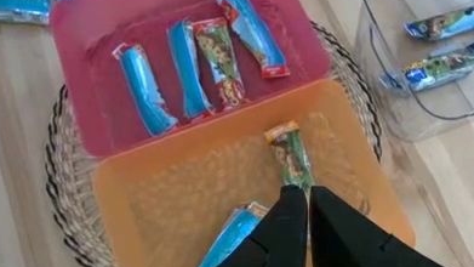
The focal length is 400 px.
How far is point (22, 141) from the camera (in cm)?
44.0
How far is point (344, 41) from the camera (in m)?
0.492
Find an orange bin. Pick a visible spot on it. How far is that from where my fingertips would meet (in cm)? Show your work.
Where the fingertips would meet: pixel (315, 207), depth ≈ 10.9 cm
Orange bin: pixel (171, 186), depth ≈ 42.6 cm
Forward = object depth - fingertip depth = 42.6 - 10.9 = 31.7 cm
Right of the fingertips ≈ -12.5 cm
Down from the fingertips ≈ 3.2 cm
Straight-line distance = √(forward² + right² + down²) = √(31.7² + (-12.5)² + 3.2²) = 34.2 cm
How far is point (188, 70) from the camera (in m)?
0.438
